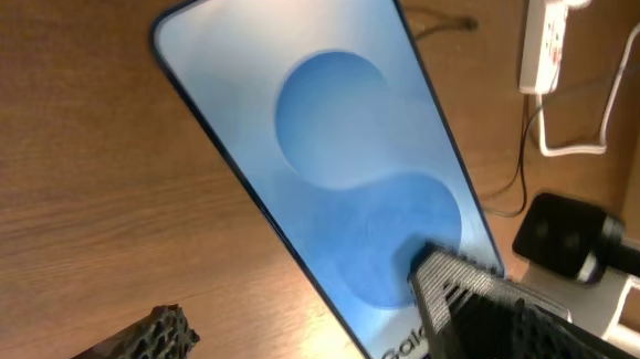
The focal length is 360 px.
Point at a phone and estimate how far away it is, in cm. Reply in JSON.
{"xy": [298, 77], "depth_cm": 10.7}
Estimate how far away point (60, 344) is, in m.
0.255
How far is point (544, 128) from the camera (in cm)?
55.2
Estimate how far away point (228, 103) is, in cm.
10.1
